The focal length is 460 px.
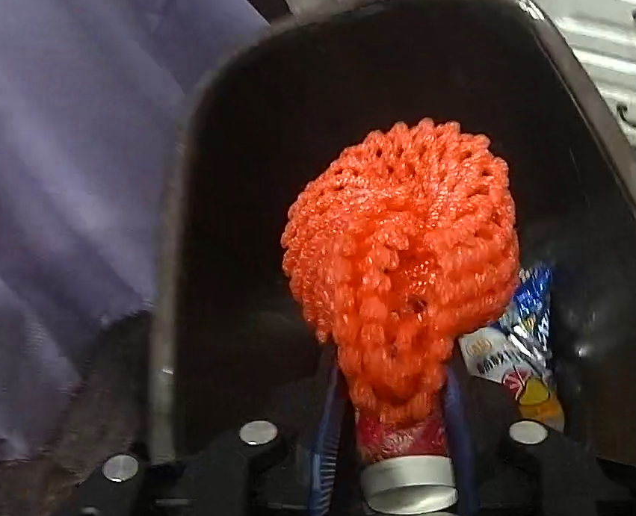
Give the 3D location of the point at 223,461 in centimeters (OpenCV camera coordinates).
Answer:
(-1.7, 3.5, 7.3)

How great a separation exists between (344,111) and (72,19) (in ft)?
0.632

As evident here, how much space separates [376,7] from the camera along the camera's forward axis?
245 millimetres

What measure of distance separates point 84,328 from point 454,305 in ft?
0.584

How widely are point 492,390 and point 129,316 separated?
19.0 centimetres

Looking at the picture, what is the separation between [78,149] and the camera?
0.184m

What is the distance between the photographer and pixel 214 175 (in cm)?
25.5

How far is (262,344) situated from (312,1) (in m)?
0.599

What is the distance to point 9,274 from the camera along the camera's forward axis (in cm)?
16.4

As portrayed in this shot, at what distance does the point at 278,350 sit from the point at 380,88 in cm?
18.4

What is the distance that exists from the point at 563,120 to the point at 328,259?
0.477 feet

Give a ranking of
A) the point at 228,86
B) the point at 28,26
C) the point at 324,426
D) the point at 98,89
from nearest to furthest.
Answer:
the point at 324,426 → the point at 28,26 → the point at 98,89 → the point at 228,86

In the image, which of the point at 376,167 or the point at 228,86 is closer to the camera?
the point at 376,167

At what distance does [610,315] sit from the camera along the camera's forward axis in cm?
18.7

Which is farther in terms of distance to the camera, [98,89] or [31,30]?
[98,89]

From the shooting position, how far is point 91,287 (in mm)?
203

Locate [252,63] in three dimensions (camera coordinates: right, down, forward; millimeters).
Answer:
(-43, -119, 266)

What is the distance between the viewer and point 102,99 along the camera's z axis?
19.9 centimetres

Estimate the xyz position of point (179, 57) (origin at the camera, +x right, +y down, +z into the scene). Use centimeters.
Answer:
(-11.6, -15.7, 33.3)

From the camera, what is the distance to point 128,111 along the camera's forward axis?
22.0cm

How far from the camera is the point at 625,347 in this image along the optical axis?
6.76 inches

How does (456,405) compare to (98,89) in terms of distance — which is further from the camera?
(98,89)

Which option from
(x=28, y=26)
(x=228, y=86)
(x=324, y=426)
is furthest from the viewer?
(x=228, y=86)
